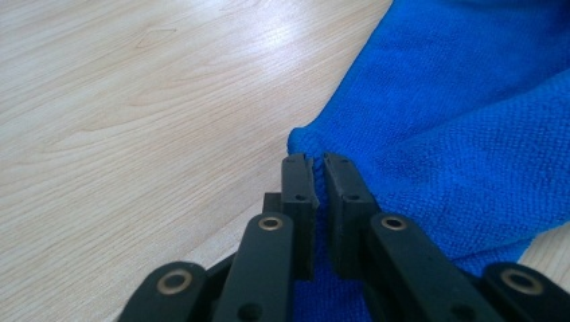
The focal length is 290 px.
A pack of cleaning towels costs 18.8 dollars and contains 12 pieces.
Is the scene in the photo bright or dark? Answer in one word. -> Bright
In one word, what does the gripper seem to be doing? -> Grasping
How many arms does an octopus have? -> An octopus has eight arms.
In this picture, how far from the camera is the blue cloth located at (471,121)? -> I'd say 12.8 centimetres.
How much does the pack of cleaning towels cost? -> The pack of cleaning towels costs 18.8 dollars.
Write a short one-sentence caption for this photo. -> A black robot gripper holds a blue cloth over a light wood-grain surface.
